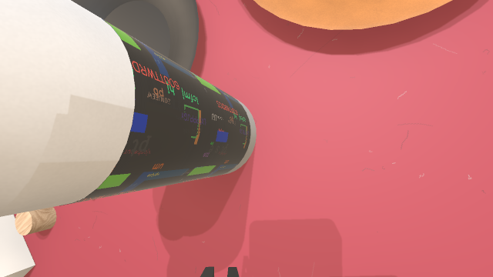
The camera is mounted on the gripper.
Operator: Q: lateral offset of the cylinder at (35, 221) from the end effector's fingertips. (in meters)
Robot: Left: 0.20 m.
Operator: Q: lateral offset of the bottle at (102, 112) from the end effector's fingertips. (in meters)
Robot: Left: 0.03 m.
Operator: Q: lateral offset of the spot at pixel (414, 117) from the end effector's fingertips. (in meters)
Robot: Right: 0.12 m.
